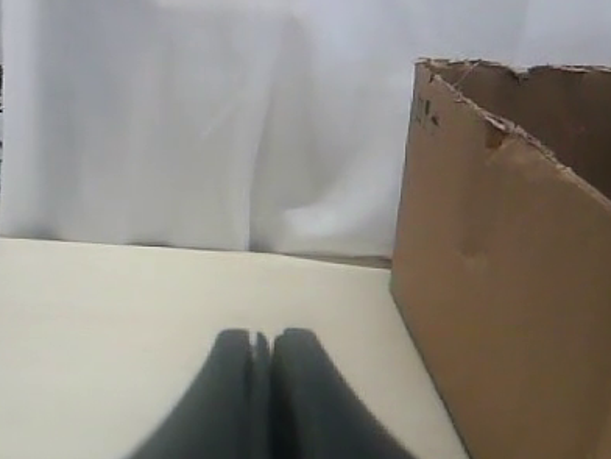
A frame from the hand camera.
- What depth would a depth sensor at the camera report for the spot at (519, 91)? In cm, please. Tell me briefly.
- It's about 61 centimetres away.
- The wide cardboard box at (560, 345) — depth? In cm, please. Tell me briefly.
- Roughly 36 centimetres.
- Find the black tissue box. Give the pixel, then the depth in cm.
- This image doesn't seem to have a black tissue box in it.
